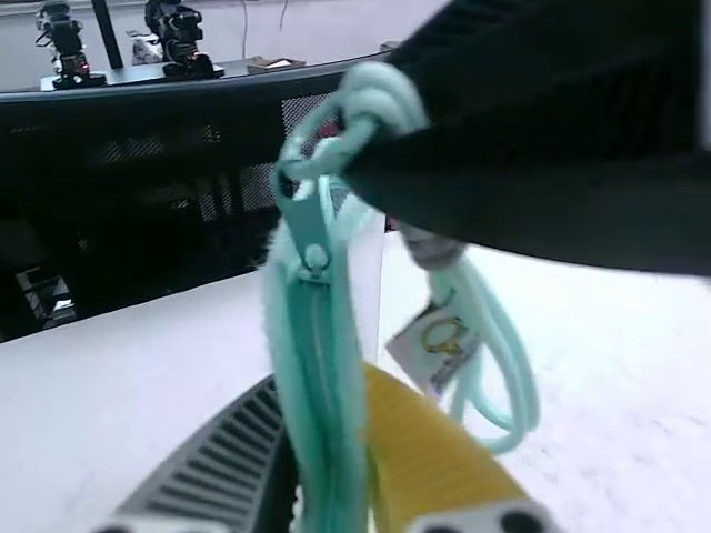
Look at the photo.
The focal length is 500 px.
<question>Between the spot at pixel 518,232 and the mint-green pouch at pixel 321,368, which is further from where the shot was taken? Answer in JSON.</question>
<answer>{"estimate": "mint-green pouch at pixel 321,368"}</answer>
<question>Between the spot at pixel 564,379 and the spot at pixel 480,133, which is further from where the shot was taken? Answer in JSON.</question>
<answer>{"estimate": "spot at pixel 564,379"}</answer>
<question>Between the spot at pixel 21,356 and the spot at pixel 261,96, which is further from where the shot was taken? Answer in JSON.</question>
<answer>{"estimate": "spot at pixel 261,96"}</answer>
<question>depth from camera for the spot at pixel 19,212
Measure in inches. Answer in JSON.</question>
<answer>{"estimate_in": 20.3}</answer>
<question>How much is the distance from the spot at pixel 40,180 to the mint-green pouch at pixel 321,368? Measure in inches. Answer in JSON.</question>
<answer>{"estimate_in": 19.5}</answer>
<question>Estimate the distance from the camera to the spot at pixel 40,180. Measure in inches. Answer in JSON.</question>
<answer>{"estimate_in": 19.2}</answer>
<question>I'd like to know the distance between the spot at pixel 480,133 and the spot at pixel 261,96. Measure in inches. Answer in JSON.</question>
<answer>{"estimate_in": 18.3}</answer>
